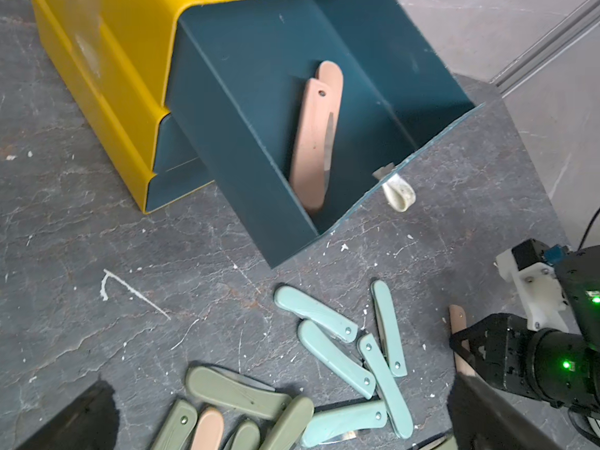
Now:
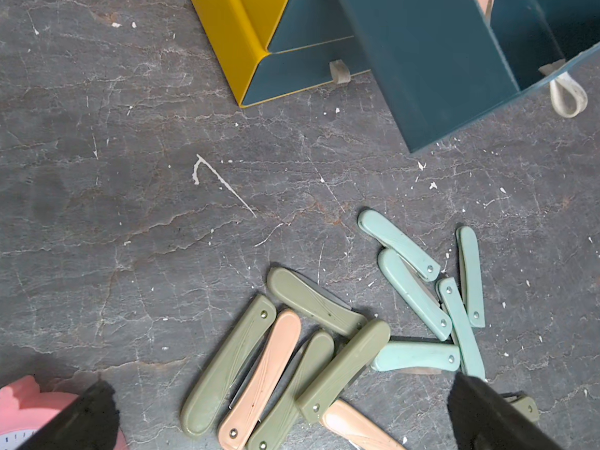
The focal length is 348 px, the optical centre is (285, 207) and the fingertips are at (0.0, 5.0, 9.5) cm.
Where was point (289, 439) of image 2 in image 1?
out of view
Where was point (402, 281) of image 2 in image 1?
[322, 349]
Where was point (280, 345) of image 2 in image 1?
[203, 448]
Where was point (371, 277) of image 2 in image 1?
[292, 352]
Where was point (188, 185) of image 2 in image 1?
[96, 303]
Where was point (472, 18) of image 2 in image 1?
[276, 179]
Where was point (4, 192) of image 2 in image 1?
out of view
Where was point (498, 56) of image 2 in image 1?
[299, 210]
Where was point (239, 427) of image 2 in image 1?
out of view
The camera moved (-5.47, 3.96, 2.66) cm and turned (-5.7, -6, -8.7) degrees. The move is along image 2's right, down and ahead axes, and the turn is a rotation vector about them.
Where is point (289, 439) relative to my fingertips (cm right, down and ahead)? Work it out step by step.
In image 1: out of view, so can't triangulate
Depth ≈ 26.4 cm
Right of the camera ≈ 0.3 cm
Down from the camera ≈ 16.5 cm
From the fingertips = (right, down, depth) - fingertips = (0.3, 16.5, 26.4) - (0.0, 5.0, 9.5) = (0.3, 11.5, 16.9) cm
Between the fingers? no
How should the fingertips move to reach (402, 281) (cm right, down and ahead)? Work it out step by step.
In image 1: (322, 349)
Lens distortion: small
With the camera's turn undone = (322, 349) rotated by (5.7, 6, 8.7) degrees = (338, 318)
Parallax in x = 338 - 402 = -64 px
Pixels from centre = 338 - 285 = 53 px
Depth = (focal length * move right - pixels from centre * move ahead) / parallax = (348 * (-5.47) - 53 * 2.66) / (-64) = (-1903.56 - 140.98) / (-64) = -2044.54 / (-64) = 31.9 cm
Right of the camera ≈ 10.7 cm
Down from the camera ≈ 6.3 cm
From the fingertips = (right, down, depth) - fingertips = (10.7, 6.3, 31.9) - (0.0, 5.0, 9.5) = (10.7, 1.3, 22.4) cm
Between the fingers? no
